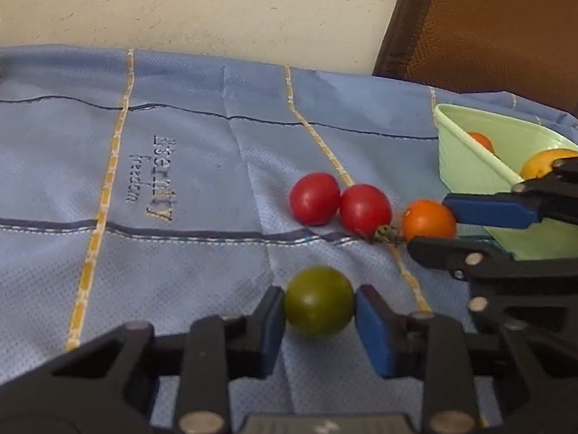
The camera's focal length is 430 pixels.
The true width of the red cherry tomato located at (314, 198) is 27 mm.
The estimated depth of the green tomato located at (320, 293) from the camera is 145 mm.
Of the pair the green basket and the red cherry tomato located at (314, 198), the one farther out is the green basket.
